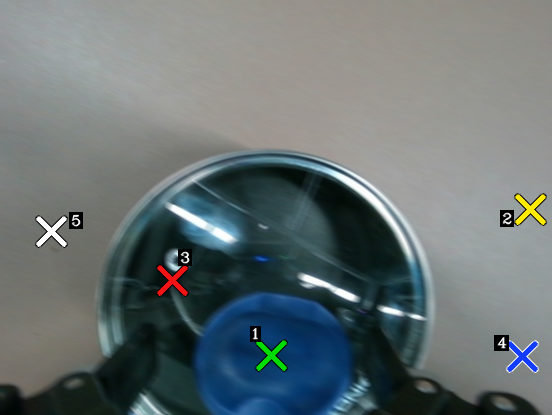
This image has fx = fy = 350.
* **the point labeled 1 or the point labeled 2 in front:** point labeled 1
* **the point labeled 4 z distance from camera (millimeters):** 280
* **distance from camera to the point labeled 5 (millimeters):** 259
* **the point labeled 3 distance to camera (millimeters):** 205
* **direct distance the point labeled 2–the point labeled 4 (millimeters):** 121
